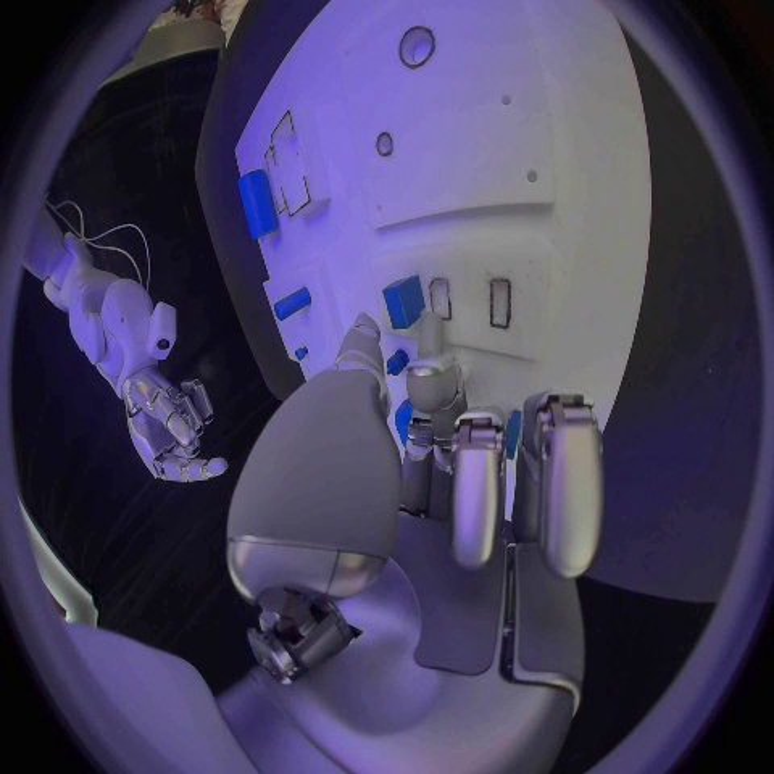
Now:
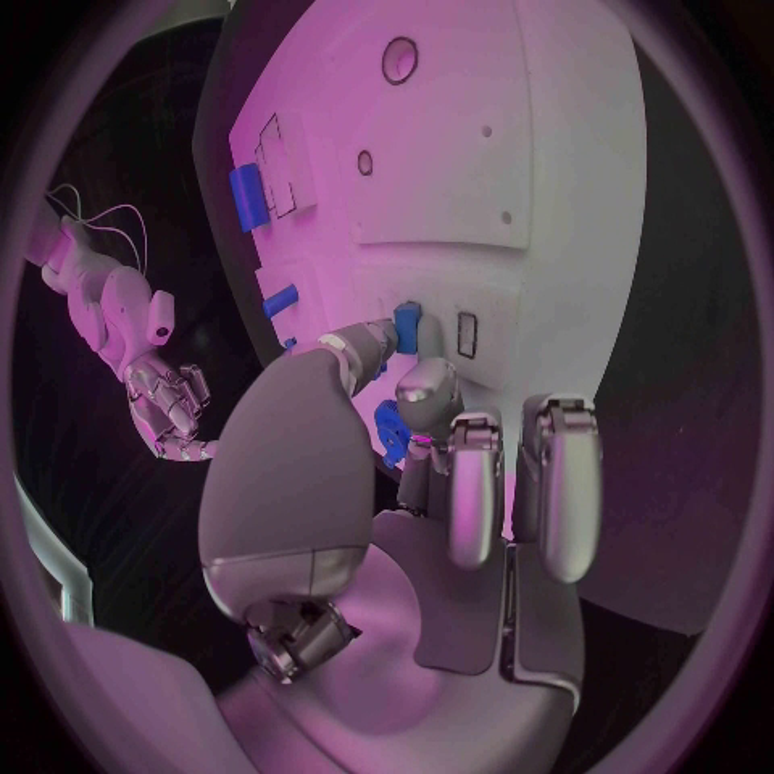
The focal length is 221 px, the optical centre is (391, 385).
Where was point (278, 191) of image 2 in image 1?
[290, 189]
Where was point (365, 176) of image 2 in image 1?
[384, 157]
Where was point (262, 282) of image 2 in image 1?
[270, 294]
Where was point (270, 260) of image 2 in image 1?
[278, 268]
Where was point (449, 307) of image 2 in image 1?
[479, 276]
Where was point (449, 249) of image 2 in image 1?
[475, 218]
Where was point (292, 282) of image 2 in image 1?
[304, 285]
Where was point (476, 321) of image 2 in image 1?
[509, 286]
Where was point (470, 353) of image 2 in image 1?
[503, 323]
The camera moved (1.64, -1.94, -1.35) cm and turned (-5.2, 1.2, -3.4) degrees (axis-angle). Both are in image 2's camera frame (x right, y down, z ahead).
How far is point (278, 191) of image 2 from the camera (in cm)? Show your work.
Match in image 1: (290, 189)
Lens distortion: too large to triangulate
Depth ≈ 14.7 cm
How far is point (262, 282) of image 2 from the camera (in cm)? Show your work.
Match in image 1: (270, 294)
Lens distortion: too large to triangulate
Depth ≈ 27.0 cm
